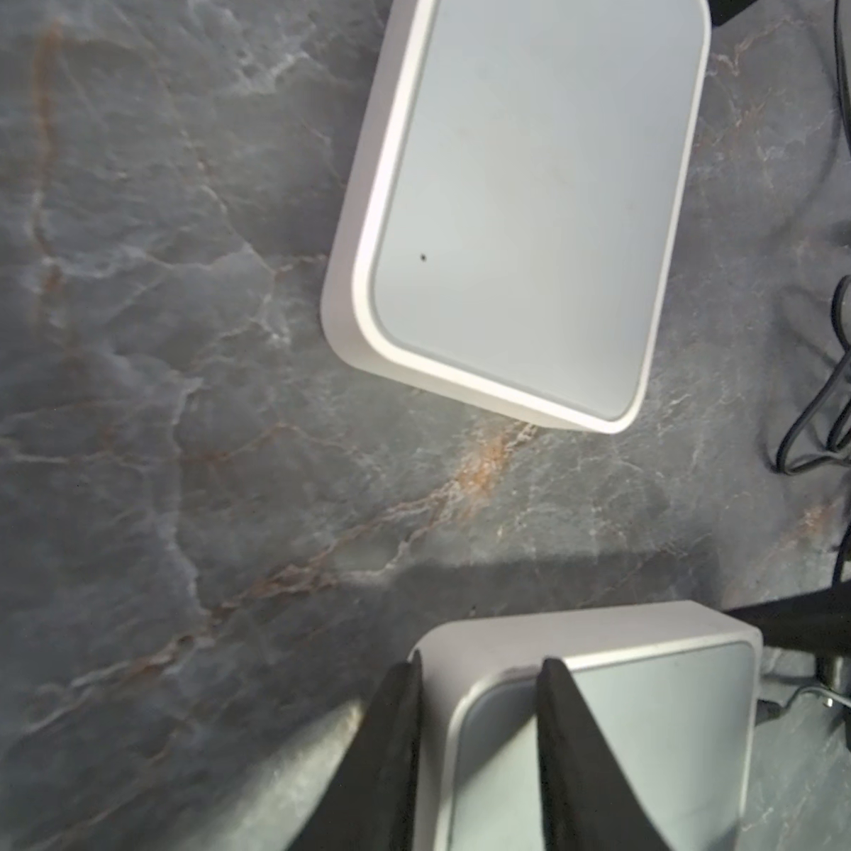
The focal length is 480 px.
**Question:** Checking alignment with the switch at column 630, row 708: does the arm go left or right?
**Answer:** Right

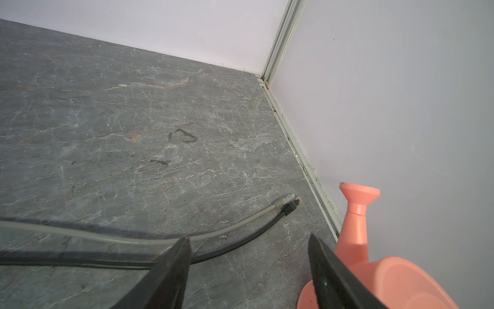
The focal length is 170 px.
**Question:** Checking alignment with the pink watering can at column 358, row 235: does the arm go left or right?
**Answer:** Right

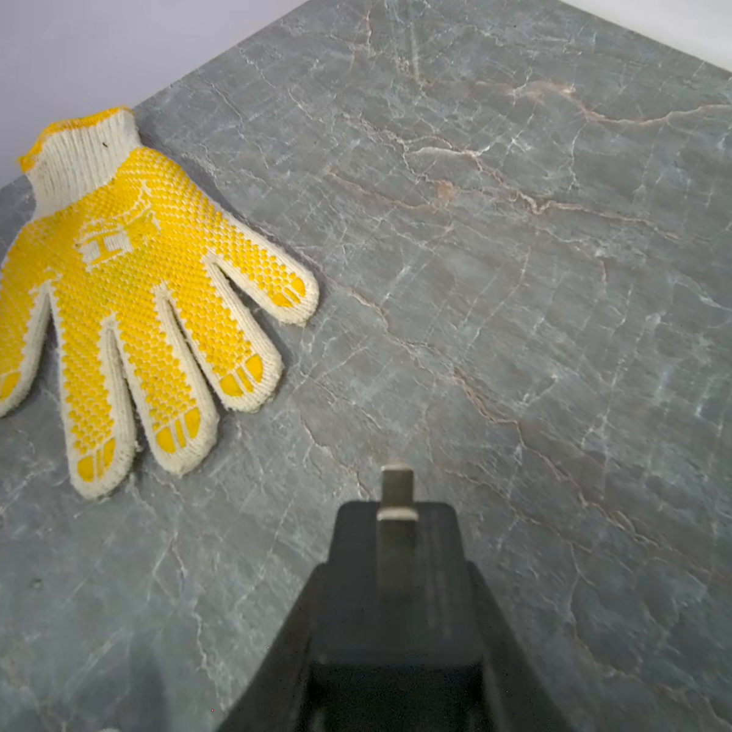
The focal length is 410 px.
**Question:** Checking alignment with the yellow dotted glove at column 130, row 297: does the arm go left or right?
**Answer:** Left

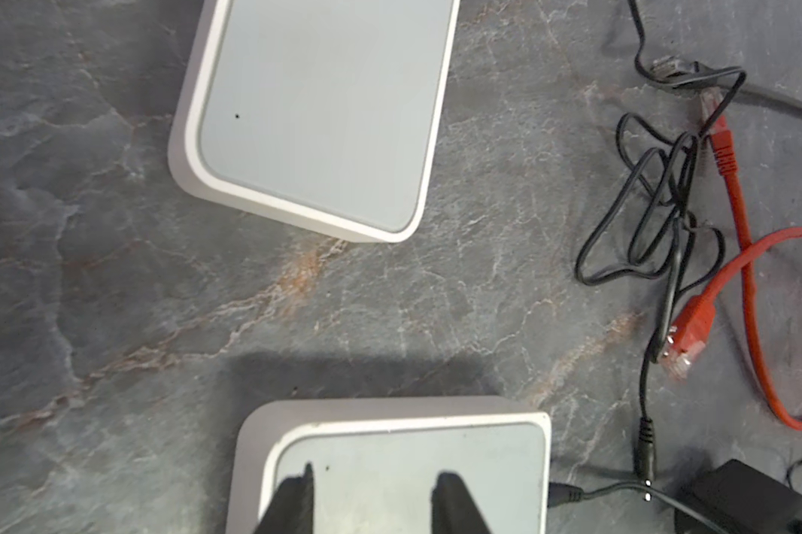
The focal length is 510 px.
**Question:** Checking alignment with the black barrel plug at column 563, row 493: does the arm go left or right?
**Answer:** Right

